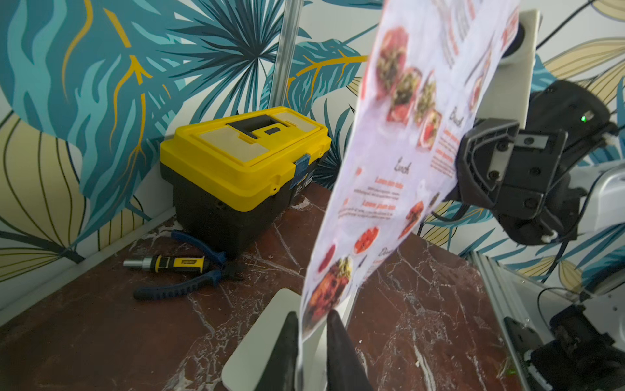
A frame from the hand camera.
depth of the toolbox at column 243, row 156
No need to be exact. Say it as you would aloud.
thirty-three centimetres
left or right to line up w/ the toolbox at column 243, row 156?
left
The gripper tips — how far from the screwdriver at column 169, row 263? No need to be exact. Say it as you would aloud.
thirty-three centimetres
